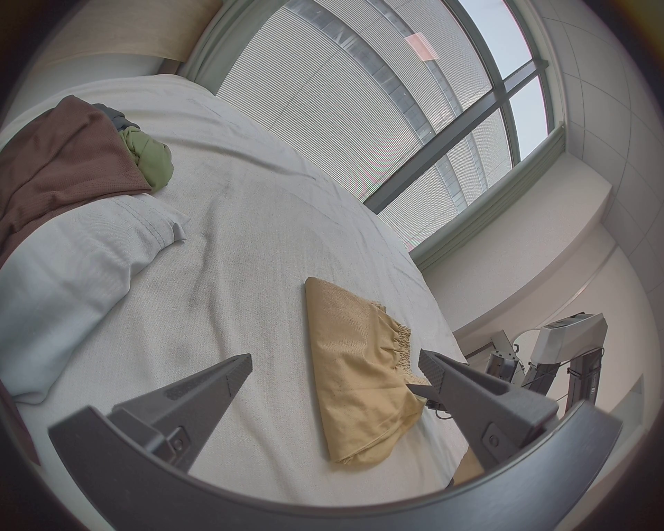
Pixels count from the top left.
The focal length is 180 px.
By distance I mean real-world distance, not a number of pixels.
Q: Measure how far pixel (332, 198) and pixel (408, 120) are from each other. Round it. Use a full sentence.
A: Measured point to point, pixel (332, 198) and pixel (408, 120) are 37 in apart.
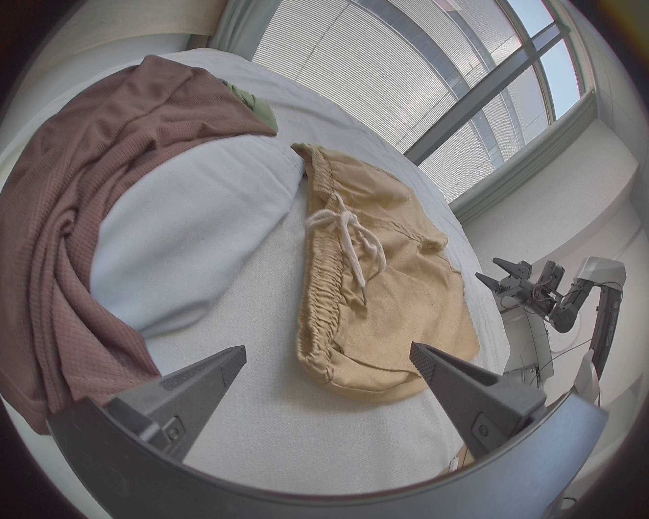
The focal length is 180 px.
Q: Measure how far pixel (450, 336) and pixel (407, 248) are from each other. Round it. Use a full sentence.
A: Measured point to point, pixel (450, 336) and pixel (407, 248) are 8 in apart.
